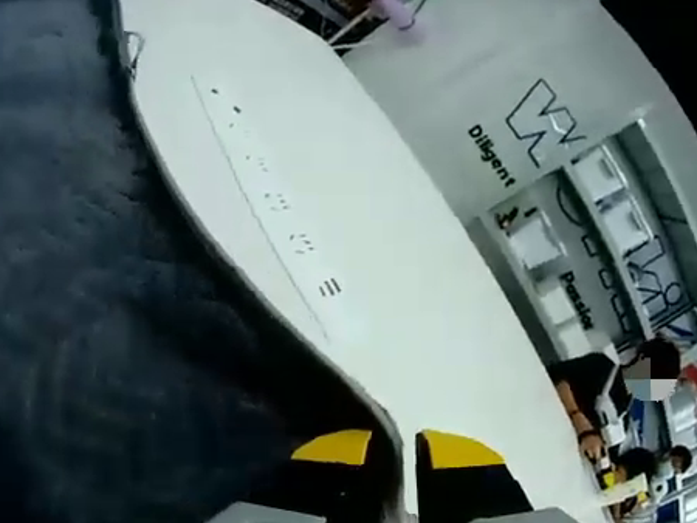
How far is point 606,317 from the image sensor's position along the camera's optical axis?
192.1cm

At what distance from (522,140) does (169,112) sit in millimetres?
2416

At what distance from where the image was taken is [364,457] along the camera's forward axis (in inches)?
3.40

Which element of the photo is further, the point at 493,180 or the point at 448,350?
the point at 493,180

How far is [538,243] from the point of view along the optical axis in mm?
1725

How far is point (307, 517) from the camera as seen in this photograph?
0.059 meters

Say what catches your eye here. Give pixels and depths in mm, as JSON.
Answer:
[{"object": "tabletop", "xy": [343, 205], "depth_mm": 334}]

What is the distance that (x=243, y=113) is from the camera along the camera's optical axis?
0.284 m

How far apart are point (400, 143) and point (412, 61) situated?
6.503 ft

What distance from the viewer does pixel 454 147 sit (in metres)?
2.271

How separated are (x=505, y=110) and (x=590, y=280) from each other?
1.434m

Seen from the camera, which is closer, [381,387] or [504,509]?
[504,509]

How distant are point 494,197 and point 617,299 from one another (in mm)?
1265

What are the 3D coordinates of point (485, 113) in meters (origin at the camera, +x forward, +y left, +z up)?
(2.102, -0.977, 1.120)

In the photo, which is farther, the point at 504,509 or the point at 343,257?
the point at 343,257

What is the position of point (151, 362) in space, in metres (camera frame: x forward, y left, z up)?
(0.121, 0.089, -0.042)

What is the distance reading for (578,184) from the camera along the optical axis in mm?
1397

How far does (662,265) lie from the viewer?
1.621m
